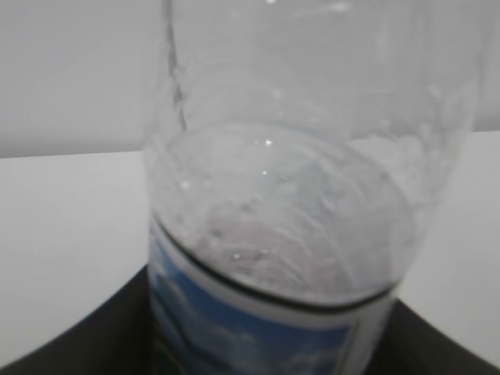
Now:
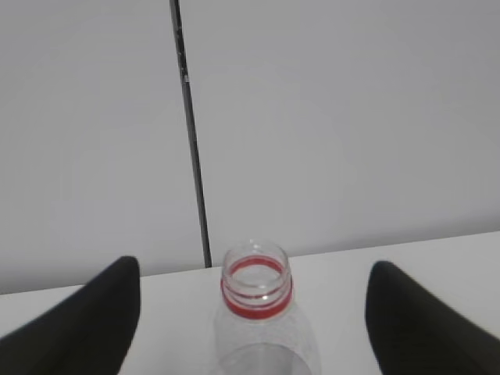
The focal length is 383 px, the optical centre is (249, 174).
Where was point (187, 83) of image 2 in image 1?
out of view
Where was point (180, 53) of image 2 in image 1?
out of view
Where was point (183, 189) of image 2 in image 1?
[146, 27]
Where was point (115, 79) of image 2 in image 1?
out of view
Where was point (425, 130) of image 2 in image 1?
out of view
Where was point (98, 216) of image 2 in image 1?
[28, 62]
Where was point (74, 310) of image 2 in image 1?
on the gripper
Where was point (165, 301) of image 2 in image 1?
[118, 183]
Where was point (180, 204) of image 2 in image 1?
[142, 52]
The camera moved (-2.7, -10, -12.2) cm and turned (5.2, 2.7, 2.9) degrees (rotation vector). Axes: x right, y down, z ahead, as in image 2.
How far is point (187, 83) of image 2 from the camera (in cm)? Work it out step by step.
In image 1: out of view, so can't triangulate
Depth by eye ≈ 37.5 cm
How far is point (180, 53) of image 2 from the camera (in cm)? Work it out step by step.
In image 1: out of view, so can't triangulate
Depth by eye ≈ 36.4 cm
